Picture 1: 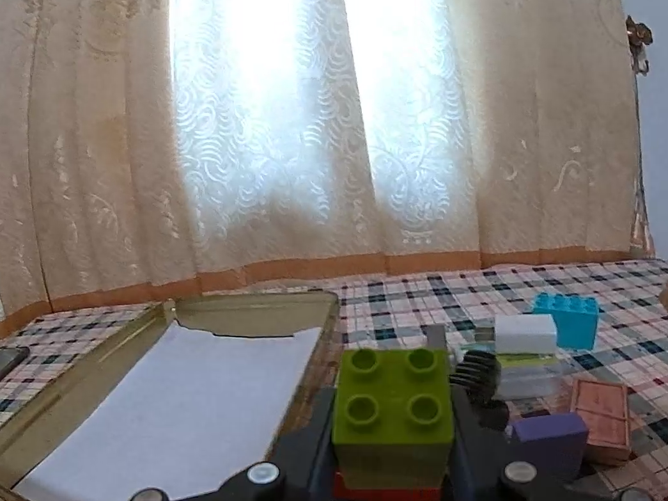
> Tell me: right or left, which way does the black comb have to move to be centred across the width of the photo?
left
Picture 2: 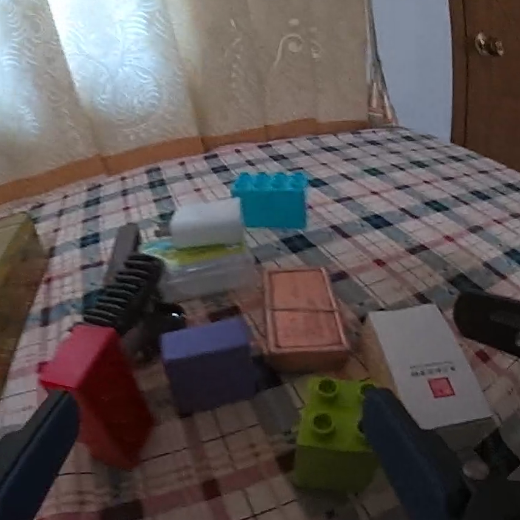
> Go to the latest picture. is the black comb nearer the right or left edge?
left
